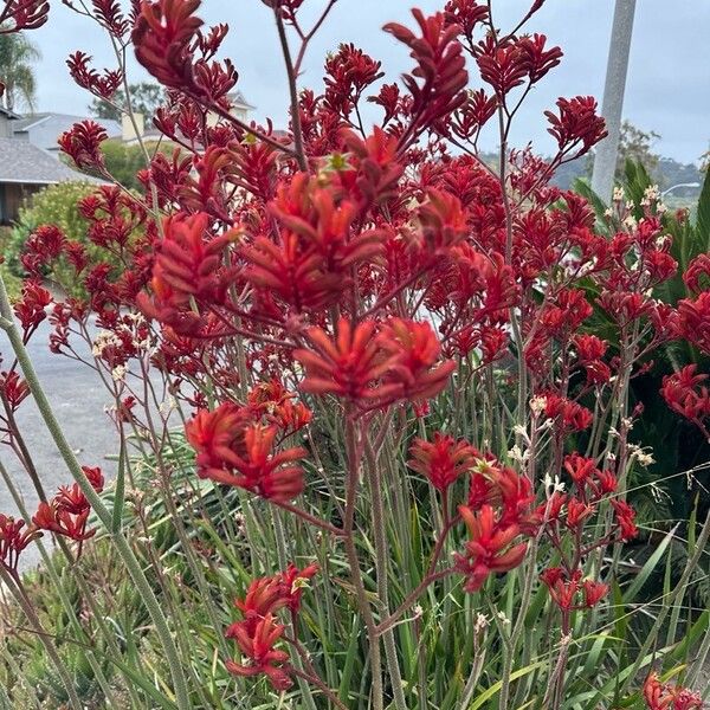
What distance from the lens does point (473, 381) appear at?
2.92m

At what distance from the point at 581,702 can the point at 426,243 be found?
1.69 metres

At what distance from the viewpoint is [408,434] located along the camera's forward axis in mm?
2965

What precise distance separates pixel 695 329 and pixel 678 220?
255cm

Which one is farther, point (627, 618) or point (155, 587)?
point (155, 587)

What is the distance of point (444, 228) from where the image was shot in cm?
70

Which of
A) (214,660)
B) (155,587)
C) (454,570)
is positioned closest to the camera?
(454,570)

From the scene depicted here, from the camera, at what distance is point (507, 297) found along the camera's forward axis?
1104 millimetres

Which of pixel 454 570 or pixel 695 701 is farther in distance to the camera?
pixel 695 701

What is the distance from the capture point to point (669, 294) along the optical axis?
3.74m

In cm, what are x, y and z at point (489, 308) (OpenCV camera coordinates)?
(20, -7, 110)

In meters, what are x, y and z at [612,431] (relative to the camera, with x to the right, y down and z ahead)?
(0.65, 0.19, 1.92)

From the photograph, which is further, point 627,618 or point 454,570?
point 627,618

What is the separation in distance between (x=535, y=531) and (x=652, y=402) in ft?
9.25

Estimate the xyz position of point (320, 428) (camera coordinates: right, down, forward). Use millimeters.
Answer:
(-151, 319, 3266)

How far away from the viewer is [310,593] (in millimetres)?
2244

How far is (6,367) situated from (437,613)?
7178 mm

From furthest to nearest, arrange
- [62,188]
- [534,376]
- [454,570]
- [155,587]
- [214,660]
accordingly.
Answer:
[62,188] > [155,587] > [534,376] > [214,660] > [454,570]

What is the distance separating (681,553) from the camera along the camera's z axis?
3045 mm

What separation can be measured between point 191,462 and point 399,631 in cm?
207

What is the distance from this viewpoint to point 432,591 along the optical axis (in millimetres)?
2006

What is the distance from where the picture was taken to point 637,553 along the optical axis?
307 cm

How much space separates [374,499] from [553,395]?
1120mm
